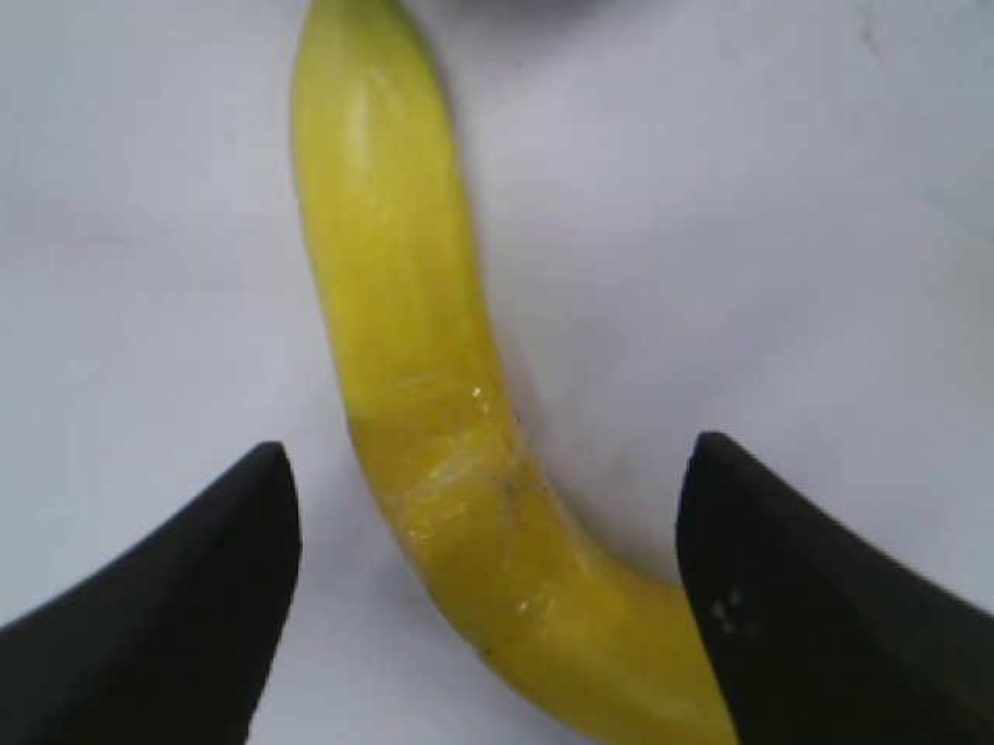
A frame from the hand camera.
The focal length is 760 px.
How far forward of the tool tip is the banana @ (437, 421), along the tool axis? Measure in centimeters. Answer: 1.6 cm
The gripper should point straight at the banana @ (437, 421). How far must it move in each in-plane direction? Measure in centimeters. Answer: left: 0.9 cm; up: 0.6 cm
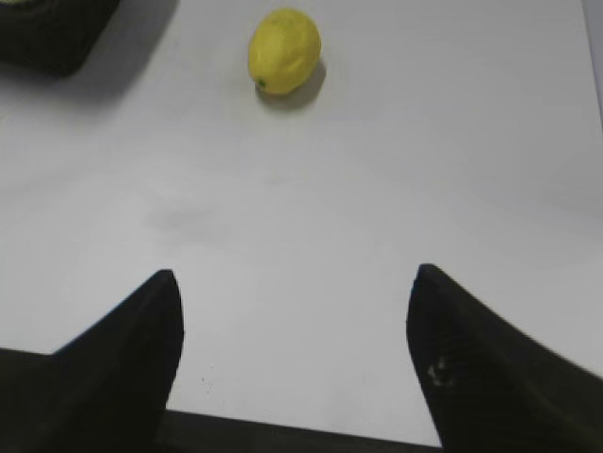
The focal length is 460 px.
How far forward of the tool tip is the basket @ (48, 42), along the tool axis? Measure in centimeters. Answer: 30.5 cm
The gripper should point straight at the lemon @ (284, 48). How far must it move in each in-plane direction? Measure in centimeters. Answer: left: 0.7 cm; up: 3.5 cm
